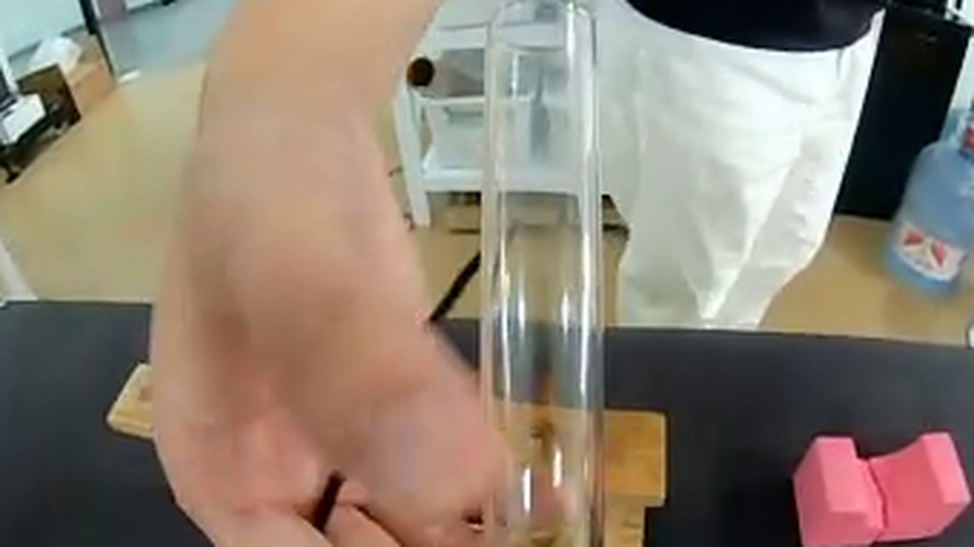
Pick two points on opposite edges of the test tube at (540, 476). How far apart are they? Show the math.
True span ≈ 1.7 cm
Opposite edges: (505, 476), (600, 476)
Span in pixels = 600 - 505 = 95 px
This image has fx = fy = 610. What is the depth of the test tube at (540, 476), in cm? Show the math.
Distance = focal length · true span / span in pixels = 610 · 1.7 / 95 = 10.9 cm
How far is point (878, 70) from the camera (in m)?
1.33
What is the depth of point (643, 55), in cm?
58.2
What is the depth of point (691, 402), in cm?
33.2
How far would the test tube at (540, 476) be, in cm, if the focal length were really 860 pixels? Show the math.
Distance = focal length · true span / span in pixels = 860 · 1.7 / 95 = 15.4 cm
